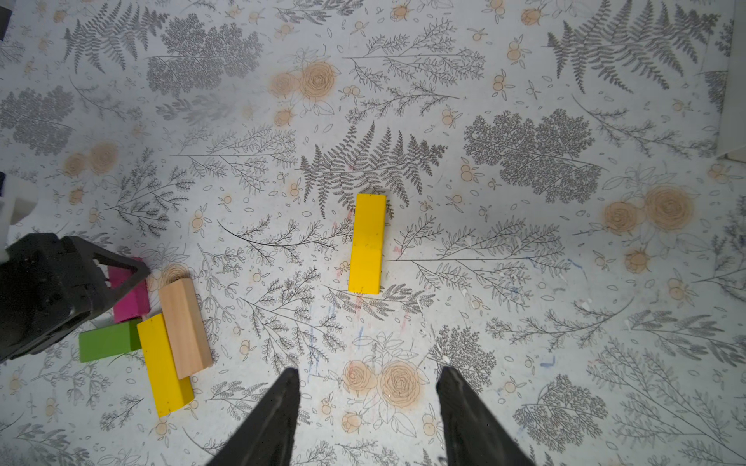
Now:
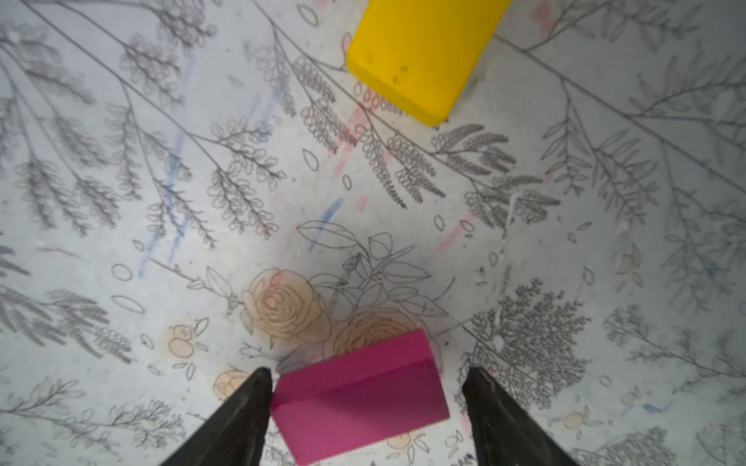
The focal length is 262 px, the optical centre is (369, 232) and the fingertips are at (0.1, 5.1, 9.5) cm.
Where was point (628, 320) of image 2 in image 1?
[496, 325]
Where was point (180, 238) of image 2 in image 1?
[317, 362]
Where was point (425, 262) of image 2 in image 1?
[399, 336]
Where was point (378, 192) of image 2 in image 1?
[372, 319]
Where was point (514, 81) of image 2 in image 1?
[398, 268]
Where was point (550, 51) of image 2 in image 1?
[404, 256]
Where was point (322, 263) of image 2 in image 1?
[364, 352]
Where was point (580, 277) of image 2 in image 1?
[461, 317]
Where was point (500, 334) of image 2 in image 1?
[444, 355]
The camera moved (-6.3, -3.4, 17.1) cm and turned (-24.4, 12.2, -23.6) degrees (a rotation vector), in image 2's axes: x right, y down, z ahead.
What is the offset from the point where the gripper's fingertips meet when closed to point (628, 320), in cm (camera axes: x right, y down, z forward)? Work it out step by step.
In image 1: (496, 325)
Lens distortion: small
With the camera's turn undone = (496, 325) rotated by (24.4, -12.2, 23.6) degrees = (407, 236)
Parallax in x = 407 − 628 = -221 px
Pixels from centre = 407 − 369 = 38 px
Depth = (focal length × move right − pixels from centre × move ahead) ÷ parallax = (262 × (-6.3) − 38 × 17.1) ÷ (-221) = (-1650.6 − 649.8) ÷ (-221) = -2300.4 ÷ (-221) = 10.4 cm
Right of the camera ≈ 10.4 cm
Down from the camera ≈ 3.3 cm
From the fingertips = (right, down, depth) − fingertips = (10.4, 3.3, 10.4) − (0.1, 5.1, 9.5) = (10.3, -1.8, 0.9) cm
Between the fingers? no
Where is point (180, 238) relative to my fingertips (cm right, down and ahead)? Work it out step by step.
In image 1: (317, 362)
Lens distortion: small, but non-square pixels can throw off triangulation
Depth ≈ 8.8 cm
Right of the camera = (x − centre x) × depth ÷ focal length = (180 − 369) × 8.8 ÷ 262 = -6.3 cm
Down from the camera = (y − centre y) × depth ÷ focal length = (238 − 232) × 8.8 ÷ 262 = 0.2 cm
From the fingertips = (right, down, depth) − fingertips = (-6.3, 0.2, 8.8) − (0.1, 5.1, 9.5) = (-6.4, -4.9, -0.7) cm
Between the fingers? no
